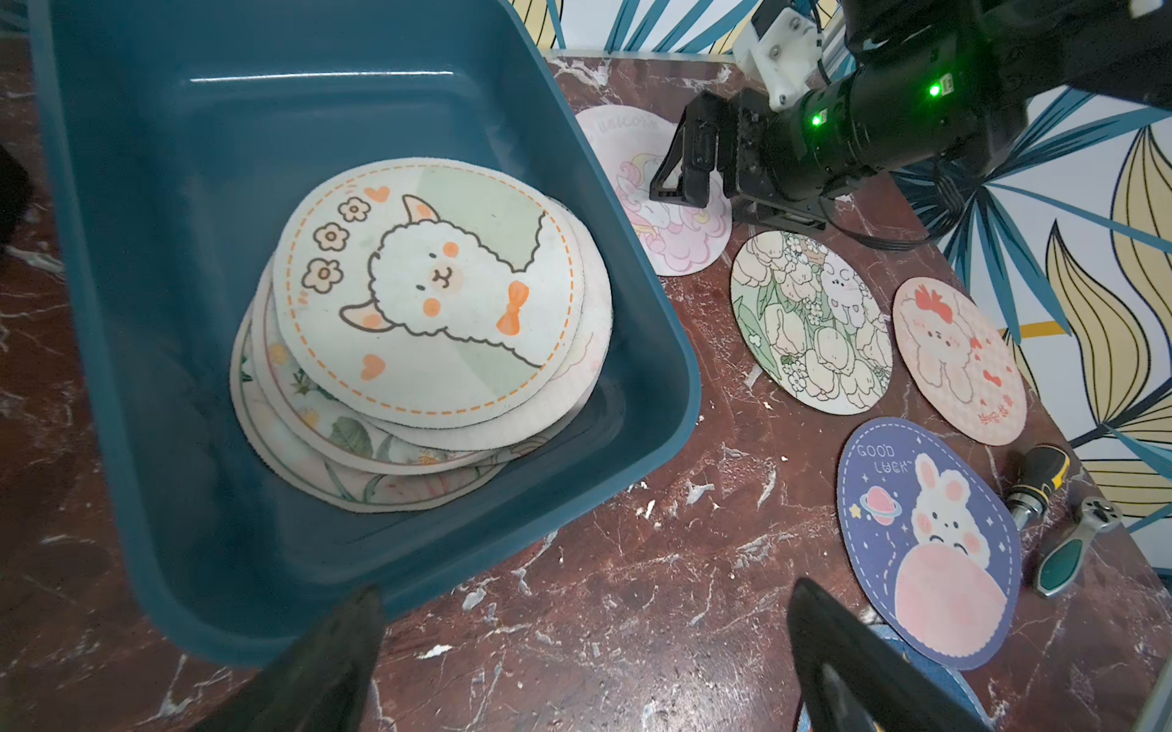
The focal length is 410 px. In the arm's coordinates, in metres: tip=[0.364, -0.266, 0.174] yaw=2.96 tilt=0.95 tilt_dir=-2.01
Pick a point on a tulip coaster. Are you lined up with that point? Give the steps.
Tulip coaster: at (812, 324)
Going straight down, the gripper lands at: (491, 579)
Gap right in the picture ≈ 0.276 m
Gap up in the picture ≈ 0.197 m
Picture right, in the arm's axes = (cos(yaw), sin(yaw)) = (cos(2.96), sin(2.96)) = (-0.984, 0.181)
Picture up, in the arm's axes = (-sin(yaw), cos(yaw)) = (-0.181, -0.984)
Move = gap right * picture right + gap up * picture up = 0.276 * (-0.984, 0.181) + 0.197 * (-0.181, -0.984) = (-0.307, -0.144) m
Target = tip + move = (0.364, -0.266) + (-0.307, -0.144) = (0.057, -0.410) m
Length of the move = sqrt((-0.307)^2 + (-0.144)^2) = 0.339 m
Lined up (within 0.02 m)? 0.339 >= 0.02, so no
